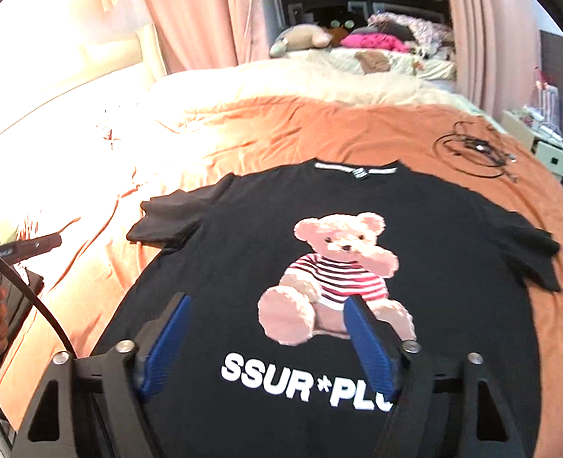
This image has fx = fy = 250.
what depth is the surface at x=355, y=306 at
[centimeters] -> 10.0 cm.
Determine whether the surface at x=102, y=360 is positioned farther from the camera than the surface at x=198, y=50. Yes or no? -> no
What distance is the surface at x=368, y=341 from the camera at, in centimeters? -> The surface at x=368, y=341 sits about 8.2 cm away.
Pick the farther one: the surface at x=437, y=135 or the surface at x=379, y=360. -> The surface at x=437, y=135, it's more distant.
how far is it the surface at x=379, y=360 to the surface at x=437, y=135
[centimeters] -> 72.5 cm or so.
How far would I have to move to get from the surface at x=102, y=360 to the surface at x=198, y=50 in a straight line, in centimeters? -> Best guess: 172.8 cm.
